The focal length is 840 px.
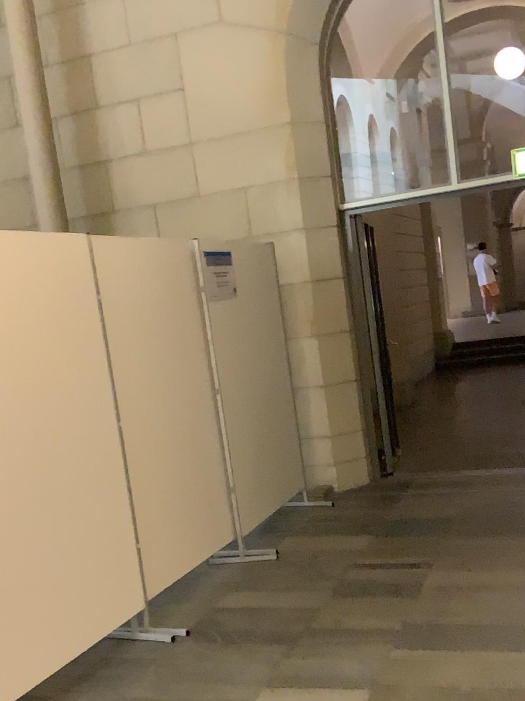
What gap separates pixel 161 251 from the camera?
4.57m

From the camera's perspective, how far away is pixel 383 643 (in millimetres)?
3533

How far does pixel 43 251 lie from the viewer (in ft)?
12.0

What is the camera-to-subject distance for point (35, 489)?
343 cm

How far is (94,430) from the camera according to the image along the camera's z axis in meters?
3.84

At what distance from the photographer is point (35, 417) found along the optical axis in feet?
11.4

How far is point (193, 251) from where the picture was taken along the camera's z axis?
4.84 metres

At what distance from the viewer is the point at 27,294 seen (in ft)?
11.6

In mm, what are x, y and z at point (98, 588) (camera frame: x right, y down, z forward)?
(-736, 1065, 3761)

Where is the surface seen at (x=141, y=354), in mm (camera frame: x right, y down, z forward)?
(-604, 22, 4287)

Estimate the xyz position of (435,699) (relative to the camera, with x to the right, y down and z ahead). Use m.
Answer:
(0.63, 1.27, 2.98)

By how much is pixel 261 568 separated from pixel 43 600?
1658mm

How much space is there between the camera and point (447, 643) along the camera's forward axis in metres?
3.44
